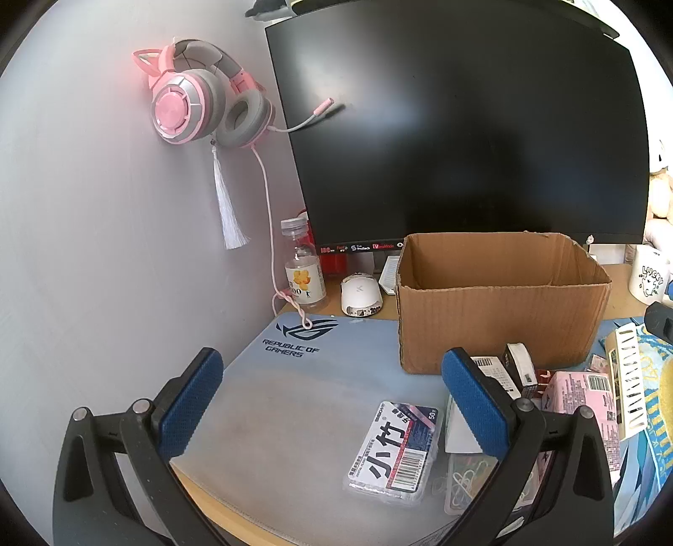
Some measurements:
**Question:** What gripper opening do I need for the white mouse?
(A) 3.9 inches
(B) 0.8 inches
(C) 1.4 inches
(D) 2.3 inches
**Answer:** (D) 2.3 inches

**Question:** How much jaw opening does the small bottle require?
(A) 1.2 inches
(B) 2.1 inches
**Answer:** (B) 2.1 inches

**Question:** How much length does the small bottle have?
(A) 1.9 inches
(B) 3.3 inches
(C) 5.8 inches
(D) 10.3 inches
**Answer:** (C) 5.8 inches

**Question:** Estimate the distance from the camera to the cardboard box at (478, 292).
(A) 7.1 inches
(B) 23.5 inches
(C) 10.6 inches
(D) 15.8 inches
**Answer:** (A) 7.1 inches

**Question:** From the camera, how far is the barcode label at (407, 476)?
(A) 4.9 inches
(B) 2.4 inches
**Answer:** (A) 4.9 inches

